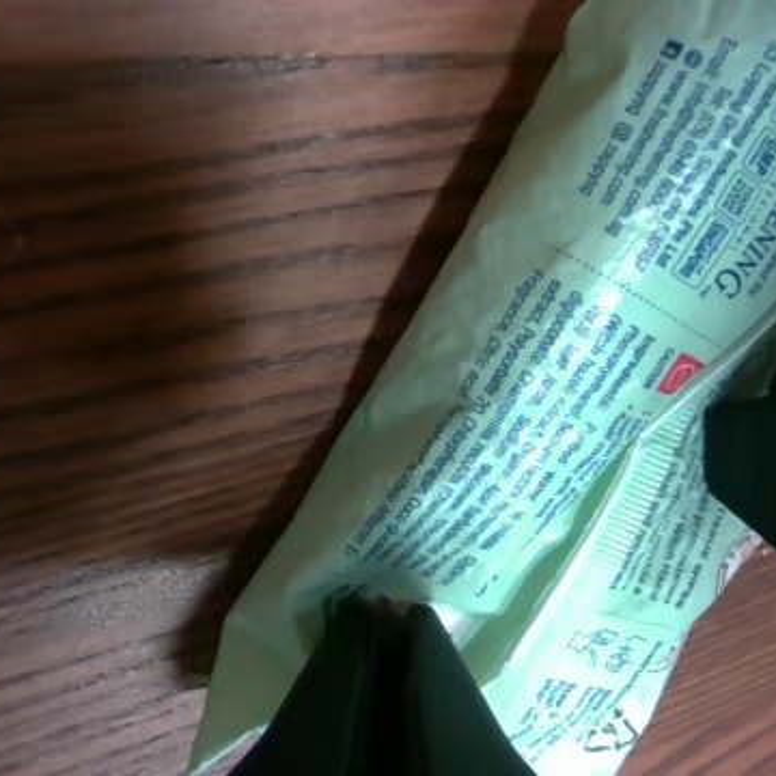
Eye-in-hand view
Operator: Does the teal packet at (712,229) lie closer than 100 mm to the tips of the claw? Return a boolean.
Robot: true
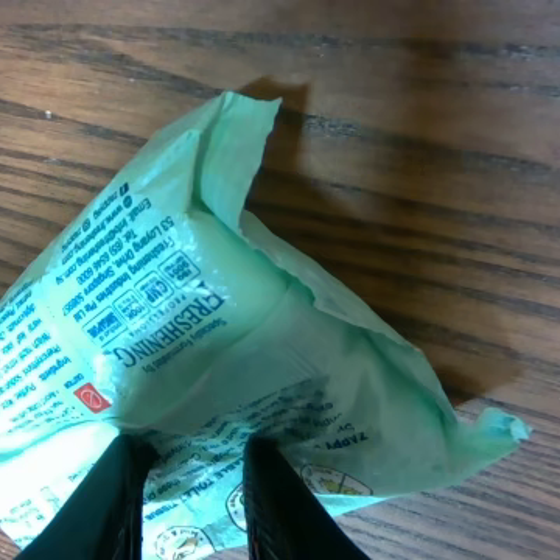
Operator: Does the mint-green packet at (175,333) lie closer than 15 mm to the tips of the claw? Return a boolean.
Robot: false
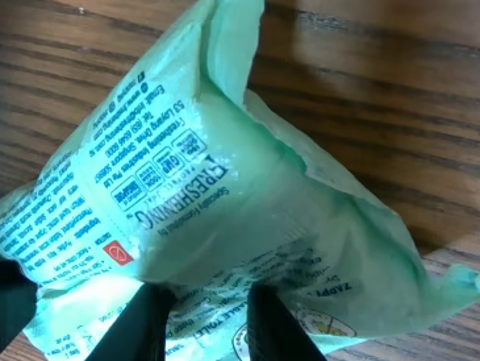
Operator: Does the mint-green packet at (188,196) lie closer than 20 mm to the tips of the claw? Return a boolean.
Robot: false
